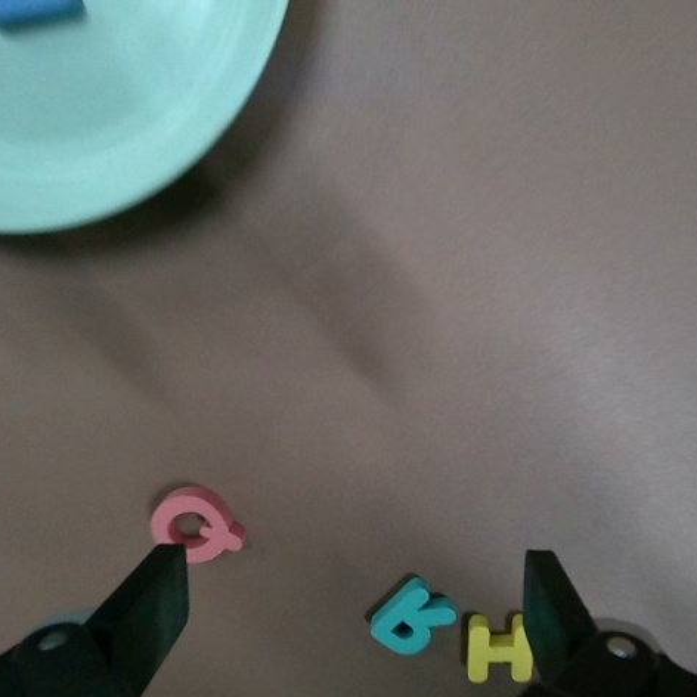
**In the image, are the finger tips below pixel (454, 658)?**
No.

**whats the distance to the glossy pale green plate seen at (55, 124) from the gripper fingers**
7.0 inches, roughly.

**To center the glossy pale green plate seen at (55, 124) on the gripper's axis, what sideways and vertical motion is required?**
Move the gripper 4.1 inches to the left and 5.5 inches up.

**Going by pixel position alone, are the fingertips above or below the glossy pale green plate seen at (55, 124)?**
The fingertips appear below the glossy pale green plate seen at (55, 124) in the picture.

